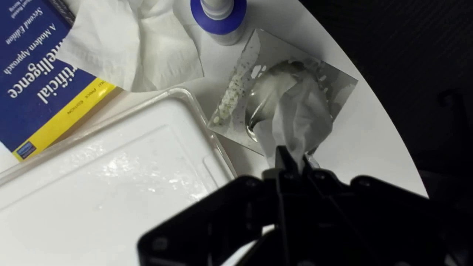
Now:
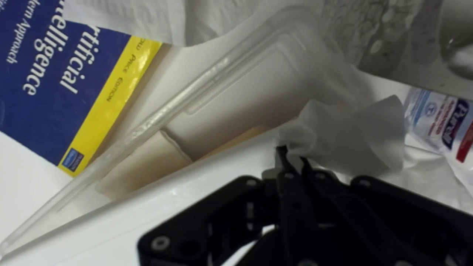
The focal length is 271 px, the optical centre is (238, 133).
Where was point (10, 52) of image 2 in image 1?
[8, 66]
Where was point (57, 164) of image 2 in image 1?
[12, 150]
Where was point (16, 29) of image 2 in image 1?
[19, 53]
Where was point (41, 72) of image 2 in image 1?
[26, 84]
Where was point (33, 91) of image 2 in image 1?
[14, 95]
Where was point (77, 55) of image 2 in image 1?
[56, 79]
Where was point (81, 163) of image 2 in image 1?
[32, 154]
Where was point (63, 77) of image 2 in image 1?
[41, 91]
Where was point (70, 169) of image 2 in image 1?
[22, 156]
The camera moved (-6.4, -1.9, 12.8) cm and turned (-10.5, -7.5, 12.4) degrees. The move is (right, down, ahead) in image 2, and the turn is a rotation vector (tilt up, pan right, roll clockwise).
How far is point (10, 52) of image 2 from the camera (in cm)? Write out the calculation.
In image 1: (8, 66)
Lens distortion: small
With the camera's turn undone = (8, 66) rotated by (10.5, 7.5, -12.4) degrees = (42, 66)
Disparity in x = 42 − 10 = 32 px
Pixels from centre = 42 − 238 = -196 px
Depth = (focal length × move right − pixels from centre × move ahead) ÷ disparity = (271 × (-6.4) − (-196) × 12.8) ÷ 32 = (-1734.4 − (-2508.8)) ÷ 32 = 774.4 ÷ 32 = 24.2 cm
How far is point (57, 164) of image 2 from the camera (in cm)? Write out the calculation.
In image 1: (12, 150)
Lens distortion: small
With the camera's turn undone = (12, 150) rotated by (10.5, 7.5, -12.4) degrees = (71, 141)
Disparity in y = 141 − 164 = -23 px
Pixels from centre = 141 − 133 = 8 px
Depth = (focal length × move down − pixels from centre × move ahead) ÷ disparity = (271 × (-1.9) − 8 × 12.8) ÷ (-23) = (-514.9 − 102.4) ÷ (-23) = -617.3 ÷ (-23) = 26.8 cm
